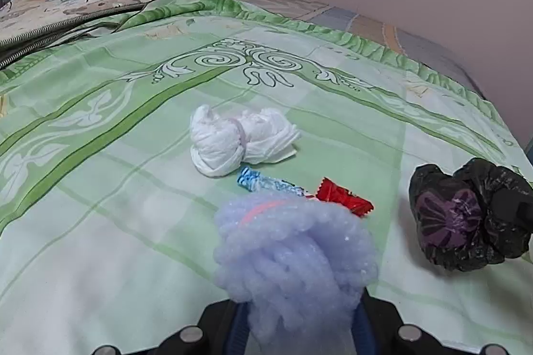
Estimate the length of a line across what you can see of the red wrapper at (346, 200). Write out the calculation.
Physical span ≈ 3.8 cm
Edges: (319, 187), (369, 212)
Apparent span = sqrt((369 - 319)^2 + (212 - 187)^2) = 56 px
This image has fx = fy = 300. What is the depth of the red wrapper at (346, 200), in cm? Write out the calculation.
Depth = focal length * physical span / apparent span = 300 * 3.8 / 56 = 20.4 cm
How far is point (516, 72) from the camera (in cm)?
111.9
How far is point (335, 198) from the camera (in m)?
0.191
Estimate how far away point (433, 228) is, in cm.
15.6
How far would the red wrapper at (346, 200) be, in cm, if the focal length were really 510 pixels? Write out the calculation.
Depth = focal length * physical span / apparent span = 510 * 3.8 / 56 = 34.6 cm
